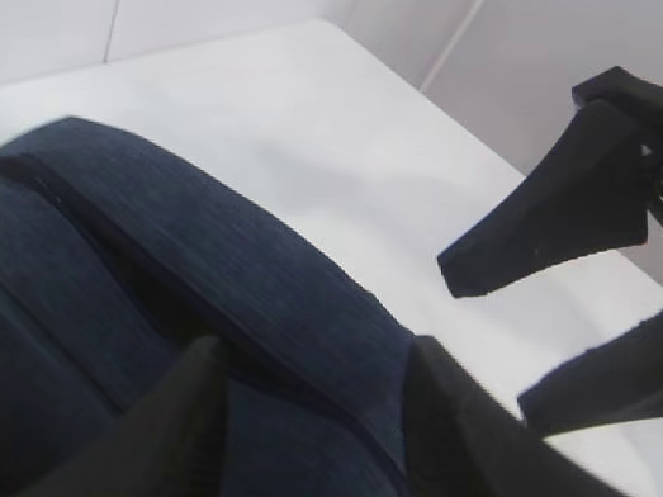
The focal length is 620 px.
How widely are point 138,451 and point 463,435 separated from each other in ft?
0.137

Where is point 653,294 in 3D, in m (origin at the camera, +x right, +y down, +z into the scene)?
(0.337, 0.048, 0.679)

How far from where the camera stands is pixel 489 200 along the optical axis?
2.129ft

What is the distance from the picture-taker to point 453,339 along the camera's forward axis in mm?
498

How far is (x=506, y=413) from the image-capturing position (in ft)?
0.301

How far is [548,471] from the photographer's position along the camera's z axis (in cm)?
7.8

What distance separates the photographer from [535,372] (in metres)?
0.522

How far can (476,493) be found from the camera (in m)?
0.078

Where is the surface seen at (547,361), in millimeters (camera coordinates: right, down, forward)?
(179, 94, 536)

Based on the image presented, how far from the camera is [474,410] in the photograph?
0.299 feet

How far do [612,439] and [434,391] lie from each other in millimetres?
486

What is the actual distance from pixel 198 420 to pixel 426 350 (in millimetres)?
41

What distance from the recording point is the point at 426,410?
102 millimetres

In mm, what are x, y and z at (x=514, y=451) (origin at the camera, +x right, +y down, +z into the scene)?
(23, 25, 82)

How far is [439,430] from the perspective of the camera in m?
0.095
